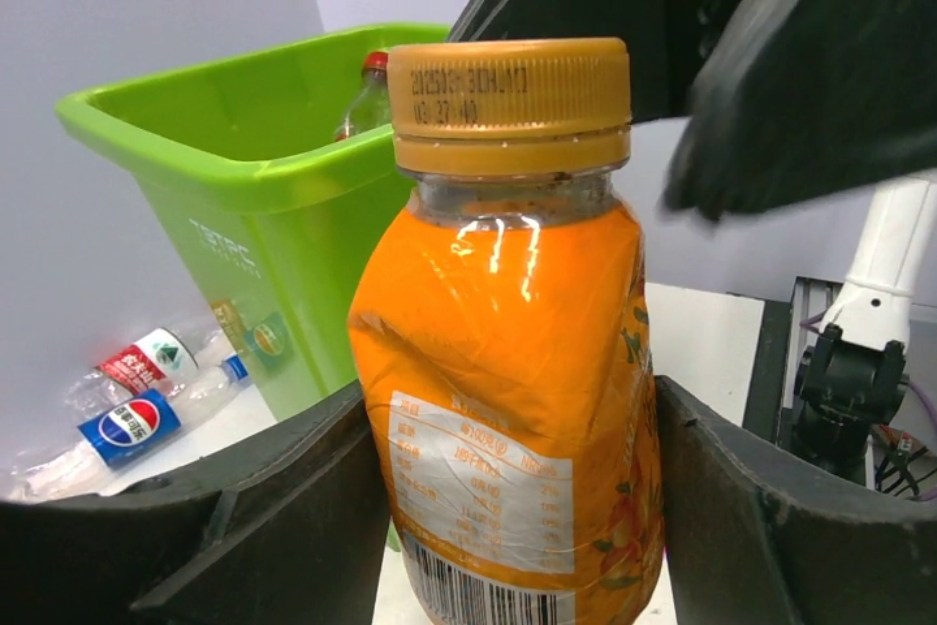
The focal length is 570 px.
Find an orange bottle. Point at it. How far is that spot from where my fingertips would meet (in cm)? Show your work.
Where the fingertips would meet: pixel (524, 383), depth ≈ 14.9 cm
Orange bottle: pixel (499, 322), depth ≈ 8.2 cm
Forward = object depth - fingertip depth = 8.2 - 14.9 = -6.7 cm
Right of the fingertips ≈ -0.1 cm
Down from the fingertips ≈ -1.7 cm
Distance = √(forward² + right² + down²) = √((-6.7)² + (-0.1)² + (-1.7)²) = 6.9 cm
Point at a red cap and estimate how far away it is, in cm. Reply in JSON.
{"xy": [368, 64], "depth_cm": 52.2}
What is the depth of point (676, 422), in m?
0.12
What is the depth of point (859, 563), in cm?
4.9
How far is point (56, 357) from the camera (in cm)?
61.4
